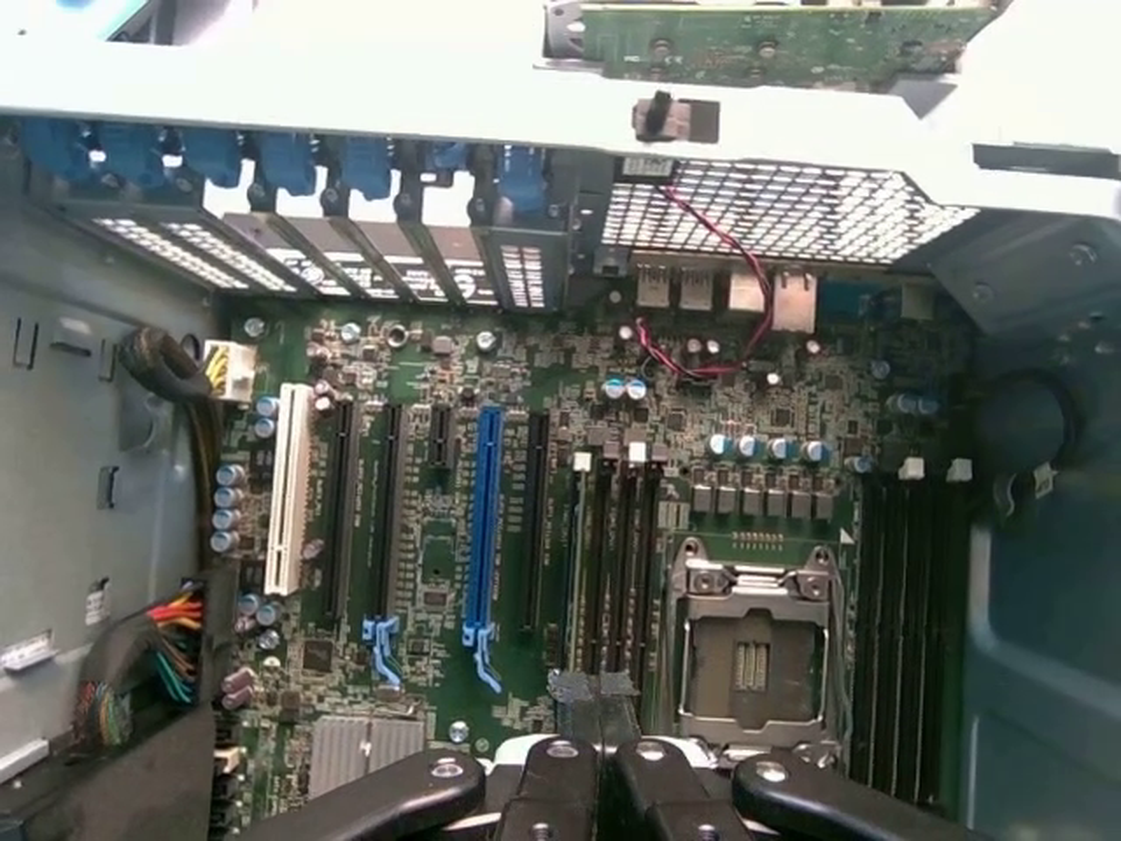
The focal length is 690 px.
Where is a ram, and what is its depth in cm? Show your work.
Pixel: (789, 37)
Edges: (584, 52), (962, 48)
Size in pixels = √((962 - 584)² + (52 - 48)²) = 378 px
True size ≈ 14.5 cm
Depth = focal length × true size / size in pixels = 690 × 14.5 / 378 = 26.5 cm
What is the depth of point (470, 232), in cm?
20.1
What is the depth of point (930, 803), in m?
0.286
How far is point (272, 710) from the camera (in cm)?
28.9
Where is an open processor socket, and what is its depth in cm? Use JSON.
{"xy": [754, 656], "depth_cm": 29.0}
